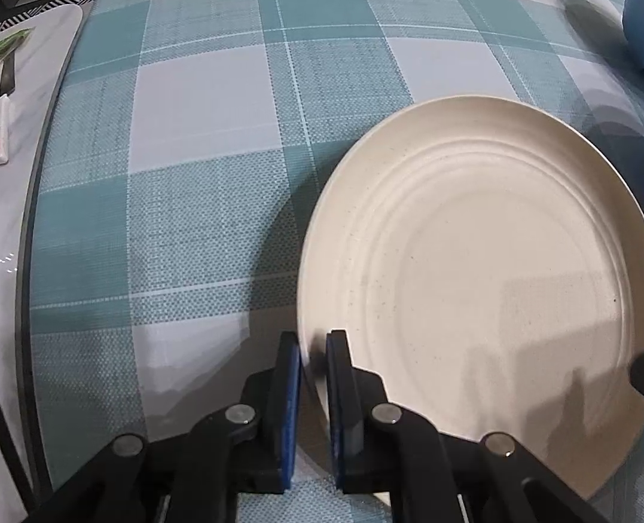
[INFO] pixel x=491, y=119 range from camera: 15.9 cm
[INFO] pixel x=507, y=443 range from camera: 6.7 cm
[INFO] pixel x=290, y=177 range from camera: 16.2 cm
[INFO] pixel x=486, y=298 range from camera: 15.4 cm
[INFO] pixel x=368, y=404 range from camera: 8.5 cm
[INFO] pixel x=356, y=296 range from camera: 14.0 cm
